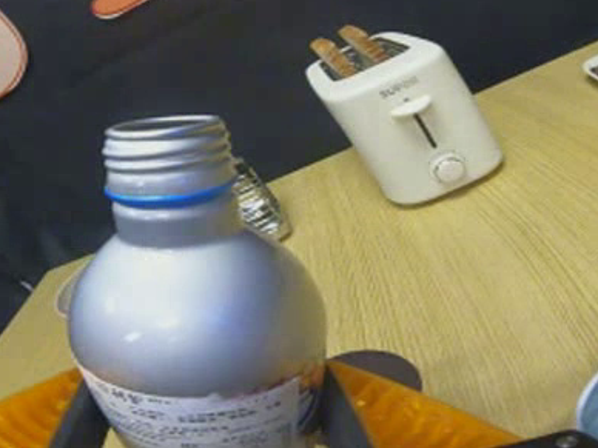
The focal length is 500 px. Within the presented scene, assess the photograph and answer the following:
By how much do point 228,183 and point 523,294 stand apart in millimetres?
290

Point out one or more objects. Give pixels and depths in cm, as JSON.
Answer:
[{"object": "open silver bottle", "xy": [193, 320], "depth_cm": 10.2}, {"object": "counter", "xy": [583, 236], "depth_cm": 33.7}]

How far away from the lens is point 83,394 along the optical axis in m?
0.12

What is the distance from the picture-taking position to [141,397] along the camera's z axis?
10.5cm

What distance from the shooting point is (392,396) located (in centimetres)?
12.6

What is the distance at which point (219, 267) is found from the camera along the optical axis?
10.8 centimetres

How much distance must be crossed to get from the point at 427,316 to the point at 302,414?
26.0 centimetres

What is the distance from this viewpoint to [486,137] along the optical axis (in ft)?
1.45

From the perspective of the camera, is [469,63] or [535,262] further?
[469,63]

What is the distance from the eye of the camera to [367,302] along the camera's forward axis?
1.368 ft

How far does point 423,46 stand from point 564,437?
1.331ft

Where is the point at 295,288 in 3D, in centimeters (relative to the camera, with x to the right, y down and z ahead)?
(-0.1, 1.7, 11.8)

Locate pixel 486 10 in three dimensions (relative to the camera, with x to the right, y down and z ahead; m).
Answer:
(0.291, -0.346, 0.645)

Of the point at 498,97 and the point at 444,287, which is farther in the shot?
the point at 498,97

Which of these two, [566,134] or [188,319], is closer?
[188,319]

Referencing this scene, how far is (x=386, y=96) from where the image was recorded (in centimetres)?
42.0

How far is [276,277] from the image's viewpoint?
114 mm

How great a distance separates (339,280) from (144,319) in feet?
1.21
